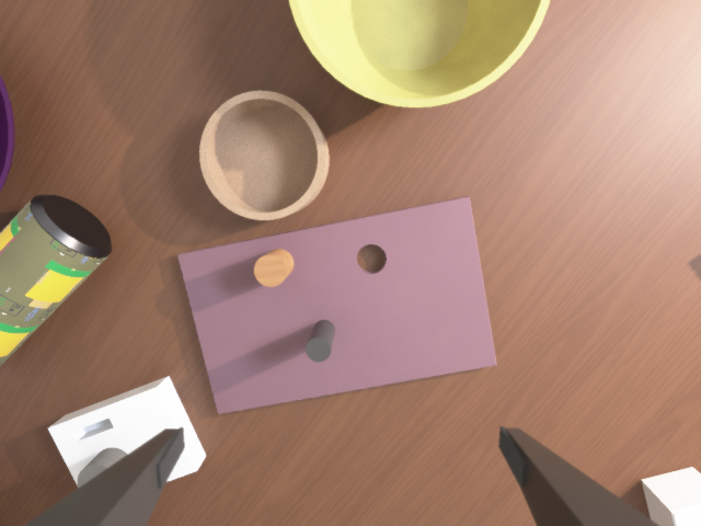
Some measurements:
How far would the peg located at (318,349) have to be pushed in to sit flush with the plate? 3.9 centimetres
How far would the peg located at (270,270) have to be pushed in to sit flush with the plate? 2.8 centimetres
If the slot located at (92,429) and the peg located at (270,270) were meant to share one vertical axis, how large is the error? 17.1 centimetres
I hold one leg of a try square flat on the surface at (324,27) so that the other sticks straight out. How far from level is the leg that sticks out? 26 degrees
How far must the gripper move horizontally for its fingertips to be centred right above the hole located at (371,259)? 4.2 centimetres
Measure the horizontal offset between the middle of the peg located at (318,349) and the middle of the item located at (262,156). 11.8 centimetres
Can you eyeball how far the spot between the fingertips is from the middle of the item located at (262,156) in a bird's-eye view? 11.8 centimetres
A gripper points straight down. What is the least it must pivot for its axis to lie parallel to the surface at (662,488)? 0 degrees
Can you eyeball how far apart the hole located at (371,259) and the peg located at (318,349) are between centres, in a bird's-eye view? 5.8 centimetres
